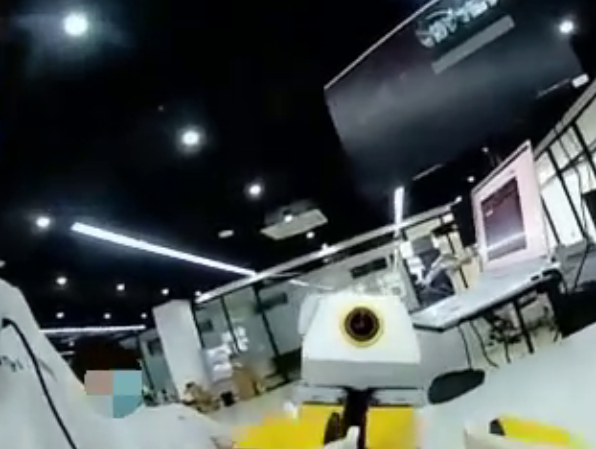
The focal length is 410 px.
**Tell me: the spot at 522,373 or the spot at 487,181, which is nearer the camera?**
the spot at 522,373

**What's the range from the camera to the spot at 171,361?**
5.43 meters

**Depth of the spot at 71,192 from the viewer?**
3.73 meters

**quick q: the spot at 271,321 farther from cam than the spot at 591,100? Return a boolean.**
true

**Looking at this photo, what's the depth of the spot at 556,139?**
4.54 meters

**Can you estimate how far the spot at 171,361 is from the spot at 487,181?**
5.54 meters

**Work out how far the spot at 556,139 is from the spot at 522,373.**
5.30 meters

